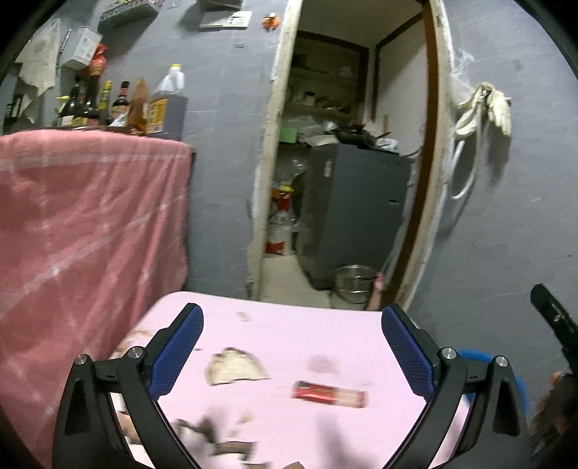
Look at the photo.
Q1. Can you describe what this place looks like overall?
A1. It's a cluttered room with grey walls and a pale pink tabletop in the foreground, with black gripper fingers reaching over it. Bottles stand above a draped cloth on the left, and a doorway in the middle opens onto a space with a dark cabinet and a metal pot. Light-coloured gloves hang on the wall to the right.

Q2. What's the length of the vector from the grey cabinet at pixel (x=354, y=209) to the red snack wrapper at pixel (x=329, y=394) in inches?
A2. 41.6 inches

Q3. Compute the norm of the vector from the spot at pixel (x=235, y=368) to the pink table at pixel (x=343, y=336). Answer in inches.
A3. 6.6 inches

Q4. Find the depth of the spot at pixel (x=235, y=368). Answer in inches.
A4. 8.9 inches

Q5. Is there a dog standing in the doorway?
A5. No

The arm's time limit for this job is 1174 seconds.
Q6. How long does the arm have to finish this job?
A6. 1174 seconds

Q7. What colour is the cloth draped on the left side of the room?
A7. Pinkish red

